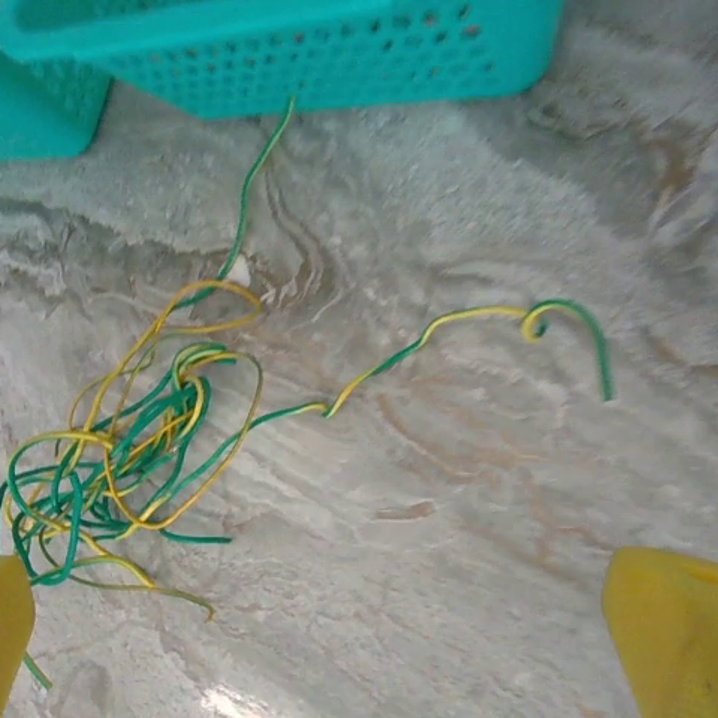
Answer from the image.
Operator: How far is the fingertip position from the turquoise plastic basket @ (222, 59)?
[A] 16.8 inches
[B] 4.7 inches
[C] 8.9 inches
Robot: C
